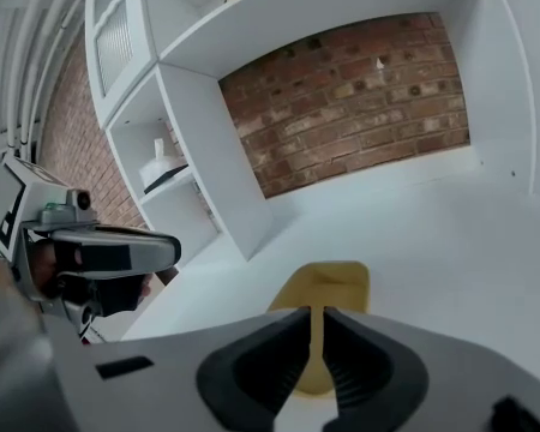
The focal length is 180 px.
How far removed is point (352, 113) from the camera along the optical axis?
49.2 cm

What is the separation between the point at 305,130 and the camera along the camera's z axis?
1.862 feet

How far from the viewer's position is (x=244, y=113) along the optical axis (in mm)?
612

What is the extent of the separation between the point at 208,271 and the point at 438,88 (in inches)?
35.80

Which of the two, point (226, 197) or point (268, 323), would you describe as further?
point (226, 197)

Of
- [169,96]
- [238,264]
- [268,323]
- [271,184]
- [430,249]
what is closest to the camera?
[268,323]

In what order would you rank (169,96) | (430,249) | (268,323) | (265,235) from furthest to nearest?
1. (265,235)
2. (169,96)
3. (430,249)
4. (268,323)

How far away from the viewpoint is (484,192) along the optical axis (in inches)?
9.26

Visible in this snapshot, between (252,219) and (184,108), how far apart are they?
329mm

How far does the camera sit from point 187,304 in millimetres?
401

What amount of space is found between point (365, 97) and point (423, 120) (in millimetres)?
209

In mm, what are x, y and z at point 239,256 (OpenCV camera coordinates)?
(-78, 100, 458)

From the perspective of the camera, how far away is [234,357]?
55 millimetres

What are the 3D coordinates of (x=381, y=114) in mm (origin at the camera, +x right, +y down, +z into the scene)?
(336, -332, 459)

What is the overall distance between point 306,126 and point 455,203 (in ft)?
1.620

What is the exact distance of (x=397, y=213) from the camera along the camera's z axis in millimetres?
347

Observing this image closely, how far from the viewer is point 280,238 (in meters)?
0.495

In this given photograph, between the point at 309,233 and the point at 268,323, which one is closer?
the point at 268,323

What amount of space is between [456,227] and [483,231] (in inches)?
1.95

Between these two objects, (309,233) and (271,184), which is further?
(271,184)

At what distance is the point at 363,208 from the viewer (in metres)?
0.441

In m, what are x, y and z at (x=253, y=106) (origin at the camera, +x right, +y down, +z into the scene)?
(-0.070, -0.380, 0.590)

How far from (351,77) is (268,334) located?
0.658 meters
